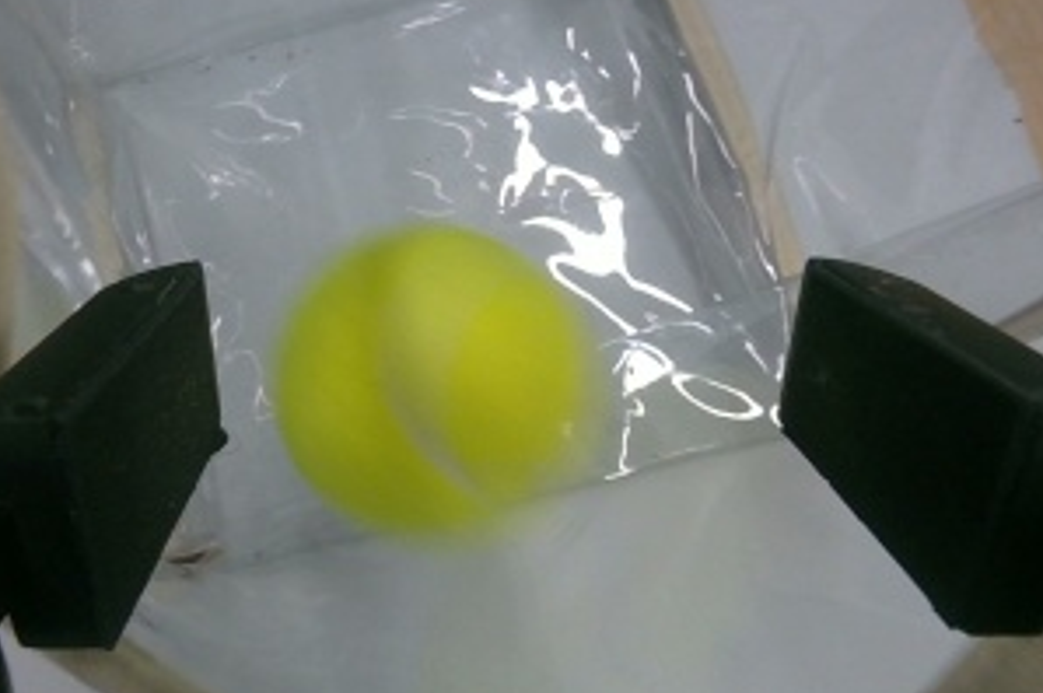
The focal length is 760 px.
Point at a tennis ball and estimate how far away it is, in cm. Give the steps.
Location: (435, 383)
Edges: (289, 451), (574, 308)
Size in pixels = √((574 − 289)² + (451 − 308)²) = 319 px
True size ≈ 11.5 cm
Distance from the camera = focal length × true size ÷ size in pixels = 760 × 11.5 ÷ 319 = 27.4 cm
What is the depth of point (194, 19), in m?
0.311
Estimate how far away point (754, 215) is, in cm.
28.1
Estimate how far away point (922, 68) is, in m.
0.290
